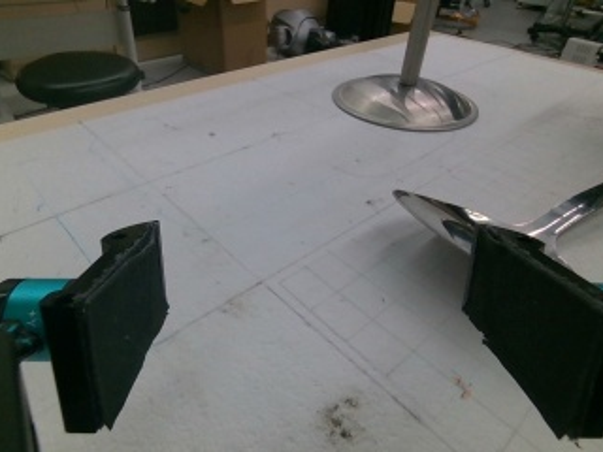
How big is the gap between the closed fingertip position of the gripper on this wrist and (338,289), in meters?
0.109

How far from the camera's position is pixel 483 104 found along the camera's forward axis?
450 millimetres

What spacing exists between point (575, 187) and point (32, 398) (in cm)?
37.0

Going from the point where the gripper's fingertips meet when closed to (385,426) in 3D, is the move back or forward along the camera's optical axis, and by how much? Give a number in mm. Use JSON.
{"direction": "forward", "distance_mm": 48}

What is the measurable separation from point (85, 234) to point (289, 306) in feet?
0.429

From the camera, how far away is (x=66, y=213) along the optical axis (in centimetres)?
24.9

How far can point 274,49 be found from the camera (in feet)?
8.177

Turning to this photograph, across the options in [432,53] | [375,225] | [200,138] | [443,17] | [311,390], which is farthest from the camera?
[443,17]

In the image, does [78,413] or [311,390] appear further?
[311,390]

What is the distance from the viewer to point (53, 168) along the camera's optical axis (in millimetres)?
290

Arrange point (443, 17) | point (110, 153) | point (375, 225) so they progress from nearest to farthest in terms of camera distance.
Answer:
1. point (375, 225)
2. point (110, 153)
3. point (443, 17)

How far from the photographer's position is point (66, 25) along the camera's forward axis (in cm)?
159.9

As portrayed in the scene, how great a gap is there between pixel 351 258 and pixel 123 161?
19.1 cm

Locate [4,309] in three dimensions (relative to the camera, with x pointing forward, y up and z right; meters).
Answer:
(0.073, -0.016, -0.056)

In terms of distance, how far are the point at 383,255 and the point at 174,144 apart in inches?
7.74

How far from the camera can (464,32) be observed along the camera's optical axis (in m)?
3.491

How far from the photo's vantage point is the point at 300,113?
0.398 metres

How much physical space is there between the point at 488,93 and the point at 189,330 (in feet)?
1.454

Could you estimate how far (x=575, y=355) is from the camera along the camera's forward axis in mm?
70

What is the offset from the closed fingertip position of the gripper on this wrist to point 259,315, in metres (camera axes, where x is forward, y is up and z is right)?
(0.085, -0.036, -0.023)

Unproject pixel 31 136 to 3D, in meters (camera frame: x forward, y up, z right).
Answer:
(0.326, 0.075, -0.226)

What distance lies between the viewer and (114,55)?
1.135 m

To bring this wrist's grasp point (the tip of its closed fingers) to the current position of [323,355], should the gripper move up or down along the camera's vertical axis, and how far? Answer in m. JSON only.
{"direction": "down", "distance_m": 0.051}

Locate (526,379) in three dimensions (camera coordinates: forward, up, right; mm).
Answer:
(83, -30, 44)

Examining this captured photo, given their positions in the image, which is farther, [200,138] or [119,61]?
[119,61]

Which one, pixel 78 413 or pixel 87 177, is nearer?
pixel 78 413

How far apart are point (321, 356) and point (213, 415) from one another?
2.07 inches
